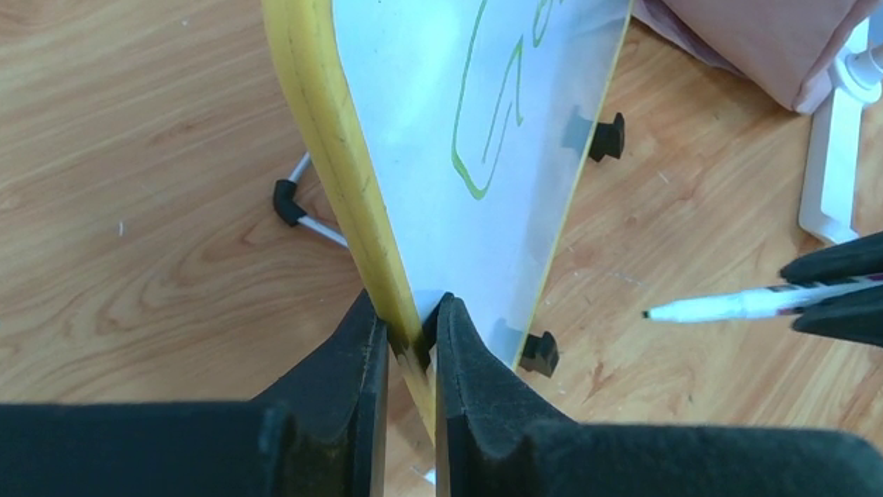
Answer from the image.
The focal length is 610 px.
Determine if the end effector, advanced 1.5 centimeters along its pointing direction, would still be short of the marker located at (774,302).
yes
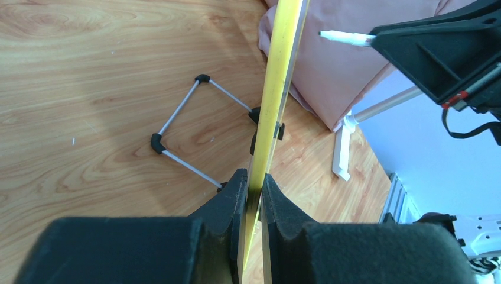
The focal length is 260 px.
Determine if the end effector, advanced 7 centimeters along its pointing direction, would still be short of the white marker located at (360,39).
yes
